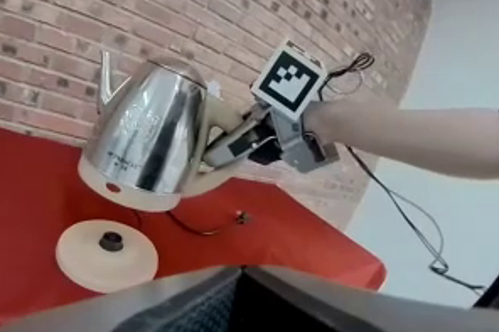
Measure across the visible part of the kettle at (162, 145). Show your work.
Actual size ≈ 19.9 cm
Edge pixels: (148, 212), (181, 60)
Size in pixels = √((181 - 148)² + (212 - 60)²) = 156 px
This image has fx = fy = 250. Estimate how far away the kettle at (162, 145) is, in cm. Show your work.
Distance from the camera = focal length × actual size / size in pixels = 250 × 19.9 / 156 = 31.9 cm
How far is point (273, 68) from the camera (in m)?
0.28
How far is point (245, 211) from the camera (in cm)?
77.5
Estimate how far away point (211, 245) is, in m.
0.52
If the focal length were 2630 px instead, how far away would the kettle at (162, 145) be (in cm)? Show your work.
Distance from the camera = focal length × actual size / size in pixels = 2630 × 19.9 / 156 = 335.5 cm
